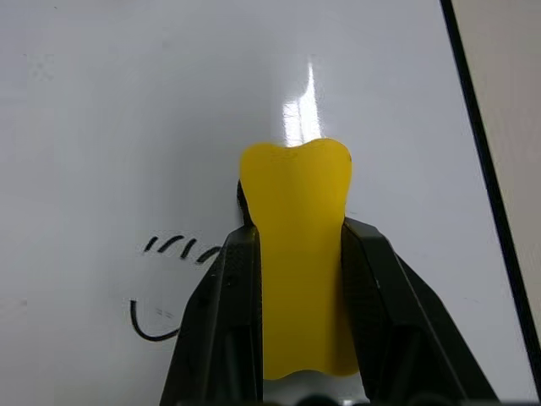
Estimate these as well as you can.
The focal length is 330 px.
Input: Could you tell me how far apart the spot at pixel <123, 262> and the spot at pixel <125, 361> really are? Measure in cm. Return JSON.
Output: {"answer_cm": 3}
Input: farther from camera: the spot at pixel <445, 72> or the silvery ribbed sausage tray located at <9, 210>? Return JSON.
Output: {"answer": null}
